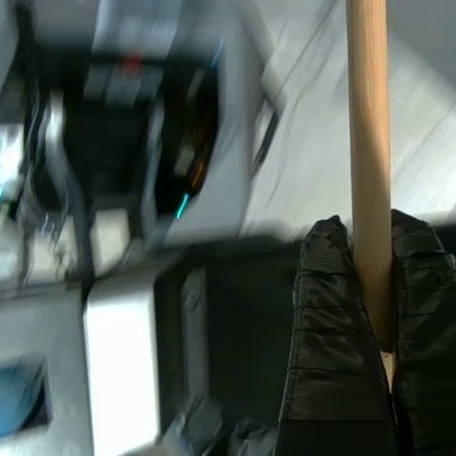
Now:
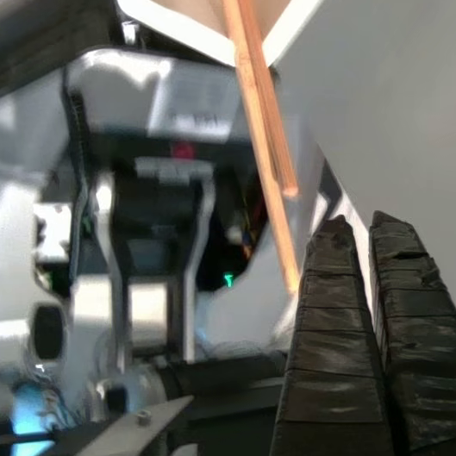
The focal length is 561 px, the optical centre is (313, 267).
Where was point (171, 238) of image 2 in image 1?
[121, 164]
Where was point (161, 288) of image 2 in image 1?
[120, 212]
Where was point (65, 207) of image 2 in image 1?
[17, 129]
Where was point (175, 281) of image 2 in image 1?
[132, 204]
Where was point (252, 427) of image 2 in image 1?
[246, 259]
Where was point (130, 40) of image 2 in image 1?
out of view
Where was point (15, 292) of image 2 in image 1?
out of view
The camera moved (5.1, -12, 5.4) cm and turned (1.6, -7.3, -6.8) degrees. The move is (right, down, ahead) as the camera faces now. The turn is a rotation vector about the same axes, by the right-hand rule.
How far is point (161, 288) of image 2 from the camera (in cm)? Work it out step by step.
Match in image 1: (120, 212)
Lens distortion: small
Corrected for the turn = (120, 212) rotated by (-1.6, 7.3, 6.8) degrees = (204, 212)
Disparity in y = 212 - 288 = -76 px
Pixels from centre = 212 - 267 = -55 px
Depth = (focal length * move down - pixels from centre * move ahead) / disparity = (561 * (-12) - (-55) * 5.4) / (-76) = (-6732 - (-297)) / (-76) = -6435 / (-76) = 84.7 cm
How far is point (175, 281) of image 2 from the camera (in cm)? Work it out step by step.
Match in image 1: (132, 204)
Lens distortion: small
Corrected for the turn = (132, 204) rotated by (-1.6, 7.3, 6.8) degrees = (216, 205)
Disparity in y = 205 - 281 = -76 px
Pixels from centre = 205 - 267 = -62 px
Depth = (focal length * move down - pixels from centre * move ahead) / disparity = (561 * (-12) - (-62) * 5.4) / (-76) = (-6732 - (-334.8)) / (-76) = -6397.2 / (-76) = 84.2 cm
